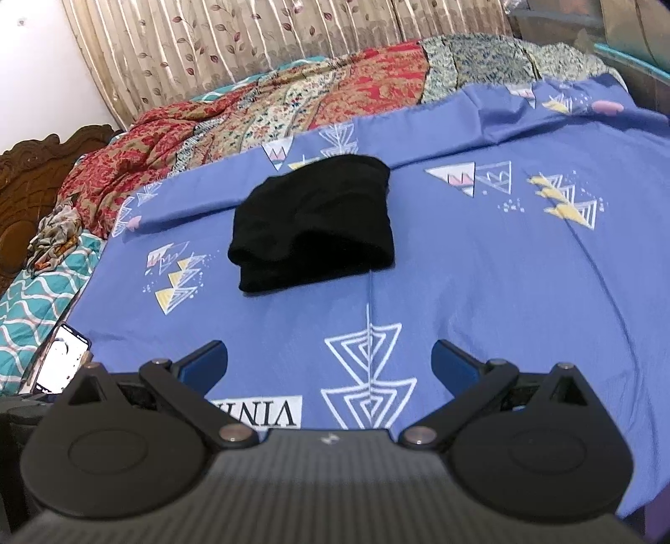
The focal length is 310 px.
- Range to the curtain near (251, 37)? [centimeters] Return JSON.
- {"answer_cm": 103.2}
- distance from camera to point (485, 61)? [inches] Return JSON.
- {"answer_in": 23.3}
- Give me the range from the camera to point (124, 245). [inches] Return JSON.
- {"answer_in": 28.2}
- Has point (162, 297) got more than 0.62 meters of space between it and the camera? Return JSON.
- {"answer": false}
